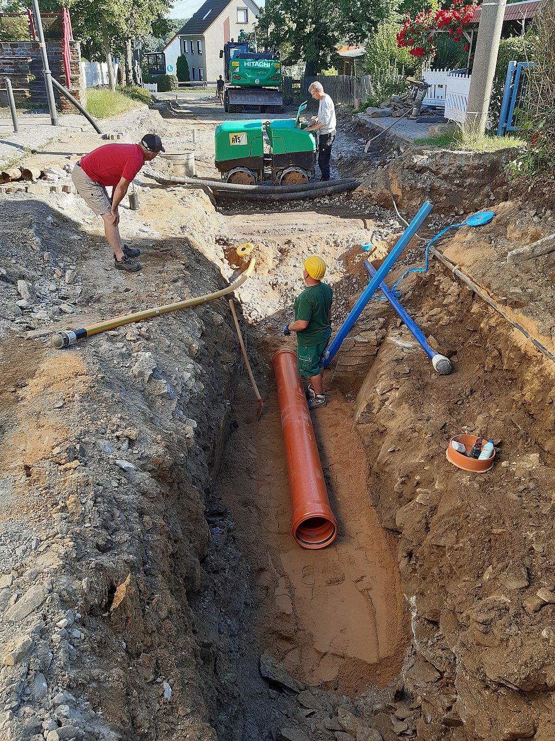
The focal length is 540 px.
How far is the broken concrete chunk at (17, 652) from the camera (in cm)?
234.4
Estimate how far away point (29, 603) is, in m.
2.55
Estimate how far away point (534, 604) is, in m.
3.27
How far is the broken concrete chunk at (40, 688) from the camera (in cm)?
227.7
